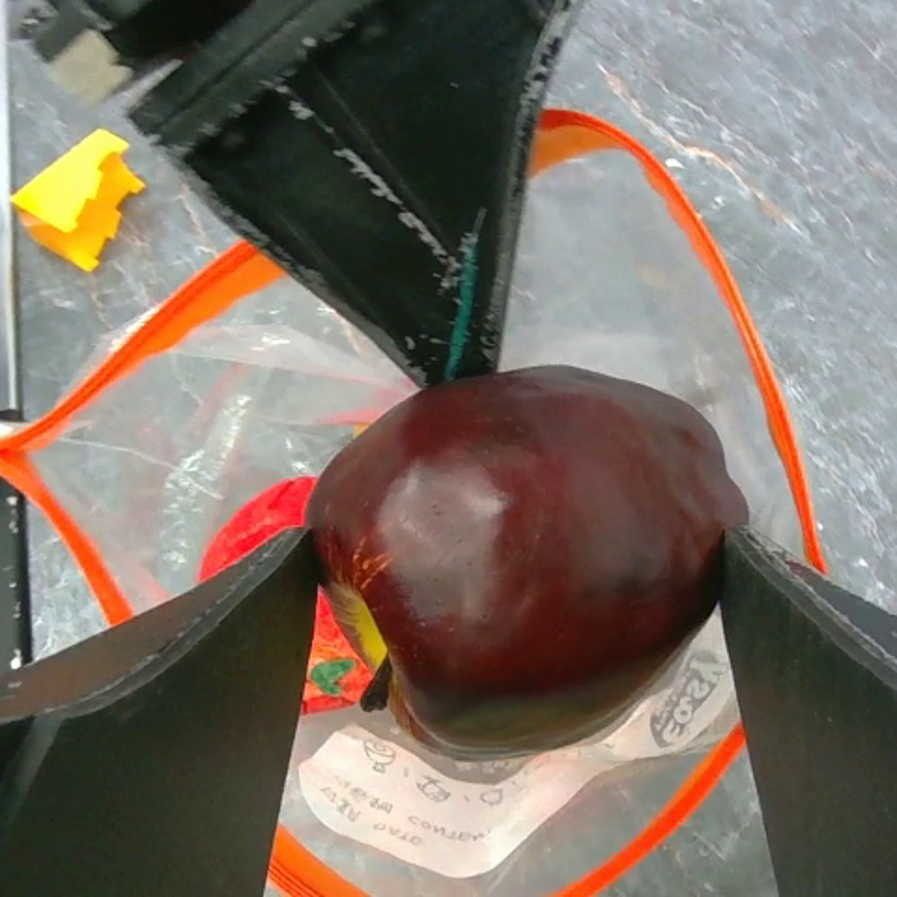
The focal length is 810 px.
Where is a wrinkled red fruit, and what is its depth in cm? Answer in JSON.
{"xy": [524, 509], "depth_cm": 12.4}
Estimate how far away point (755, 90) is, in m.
0.55
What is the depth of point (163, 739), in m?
0.08
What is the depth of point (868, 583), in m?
0.39
